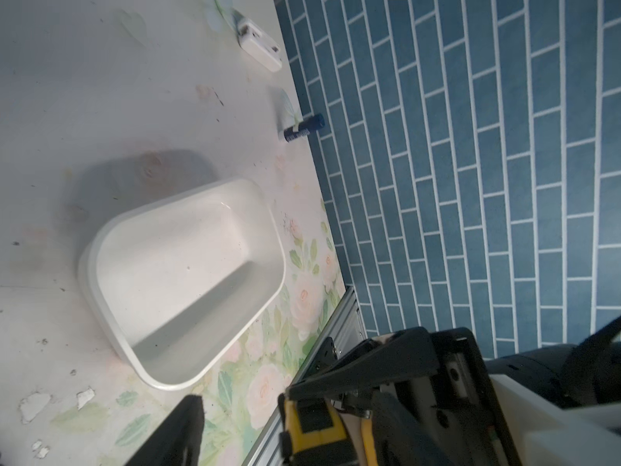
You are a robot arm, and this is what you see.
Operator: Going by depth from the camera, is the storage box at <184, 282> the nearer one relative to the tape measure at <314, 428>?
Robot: no
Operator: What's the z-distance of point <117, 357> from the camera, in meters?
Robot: 0.237
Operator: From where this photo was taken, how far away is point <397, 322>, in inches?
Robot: 30.7
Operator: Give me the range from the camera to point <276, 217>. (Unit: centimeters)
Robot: 50.2
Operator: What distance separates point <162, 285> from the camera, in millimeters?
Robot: 286
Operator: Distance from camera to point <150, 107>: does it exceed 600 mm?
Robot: no
